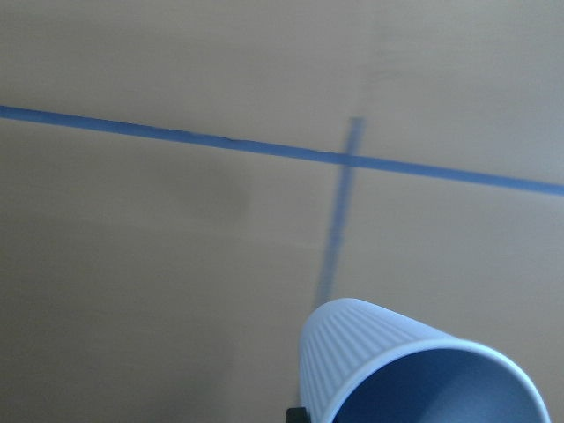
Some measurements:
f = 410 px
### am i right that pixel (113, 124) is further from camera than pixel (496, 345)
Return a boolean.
False

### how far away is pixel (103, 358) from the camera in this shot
Roughly 36.0 centimeters

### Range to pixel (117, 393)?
Roughly 36.4 centimeters

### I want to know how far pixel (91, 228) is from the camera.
Roughly 34.8 centimeters

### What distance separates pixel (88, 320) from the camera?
Roughly 35.5 centimeters

